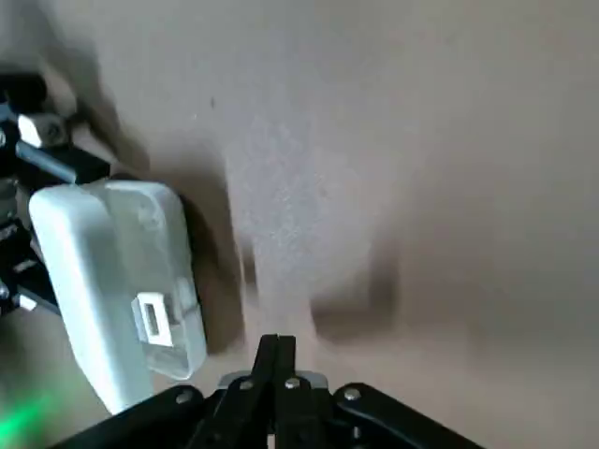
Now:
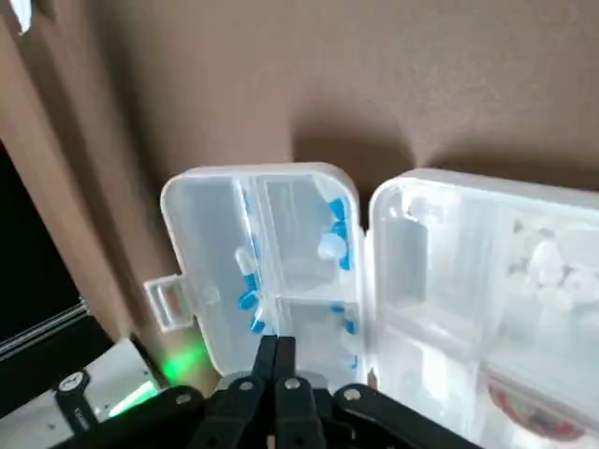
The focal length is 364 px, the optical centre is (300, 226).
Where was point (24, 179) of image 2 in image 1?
out of view
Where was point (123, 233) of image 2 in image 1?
out of view
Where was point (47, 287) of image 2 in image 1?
out of view
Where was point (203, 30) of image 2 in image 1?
out of view
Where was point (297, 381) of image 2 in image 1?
on the gripper
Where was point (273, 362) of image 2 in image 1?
on the gripper
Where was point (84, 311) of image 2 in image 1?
out of view
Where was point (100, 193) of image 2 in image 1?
out of view
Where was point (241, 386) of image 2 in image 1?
on the gripper
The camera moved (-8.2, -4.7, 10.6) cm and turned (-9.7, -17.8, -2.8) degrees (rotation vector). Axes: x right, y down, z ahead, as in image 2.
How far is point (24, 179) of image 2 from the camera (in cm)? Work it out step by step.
In image 1: out of view, so can't triangulate
Estimated depth ~ 93.0 cm
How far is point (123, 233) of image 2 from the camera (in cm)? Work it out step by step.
In image 1: out of view, so can't triangulate
Estimated depth ~ 42.7 cm
